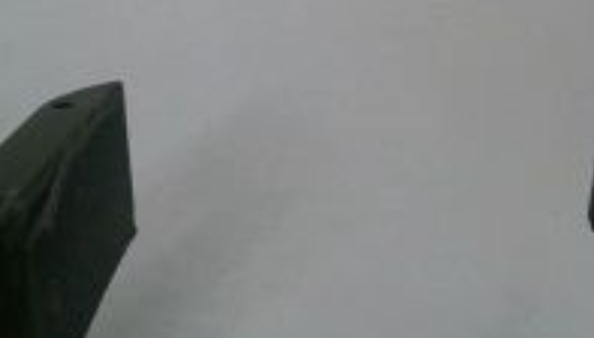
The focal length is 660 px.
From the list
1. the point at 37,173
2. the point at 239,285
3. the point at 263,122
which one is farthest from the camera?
the point at 263,122

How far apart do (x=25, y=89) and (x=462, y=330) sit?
0.407ft

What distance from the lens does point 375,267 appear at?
6.69 inches

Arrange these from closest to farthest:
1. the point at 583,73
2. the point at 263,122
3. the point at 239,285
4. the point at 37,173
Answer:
the point at 37,173 → the point at 239,285 → the point at 263,122 → the point at 583,73

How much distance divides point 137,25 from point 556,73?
0.516 feet

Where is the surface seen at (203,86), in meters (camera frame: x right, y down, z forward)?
(-0.025, -0.022, 0.175)

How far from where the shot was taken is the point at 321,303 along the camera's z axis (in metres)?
0.16

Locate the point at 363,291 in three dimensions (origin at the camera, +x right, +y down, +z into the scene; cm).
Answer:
(1.6, 3.0, 16.5)

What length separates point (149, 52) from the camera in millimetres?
173

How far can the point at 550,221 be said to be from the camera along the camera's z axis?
0.20 m

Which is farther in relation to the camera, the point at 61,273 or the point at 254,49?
the point at 254,49

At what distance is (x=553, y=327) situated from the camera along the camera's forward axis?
18.5 cm

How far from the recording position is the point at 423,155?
0.20 meters

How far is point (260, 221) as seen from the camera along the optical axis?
162 mm

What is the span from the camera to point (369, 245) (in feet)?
0.57

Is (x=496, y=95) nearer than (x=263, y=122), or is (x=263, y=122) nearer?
(x=263, y=122)

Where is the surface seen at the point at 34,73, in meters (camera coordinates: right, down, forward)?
(-0.063, -0.023, 0.156)

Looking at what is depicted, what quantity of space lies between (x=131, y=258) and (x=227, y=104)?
0.05 m

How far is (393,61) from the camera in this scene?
21.0 centimetres

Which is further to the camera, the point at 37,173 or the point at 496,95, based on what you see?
the point at 496,95

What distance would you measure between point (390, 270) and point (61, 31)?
0.342 ft

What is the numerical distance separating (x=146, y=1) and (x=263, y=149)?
0.177 ft

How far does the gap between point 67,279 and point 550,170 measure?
0.585 ft
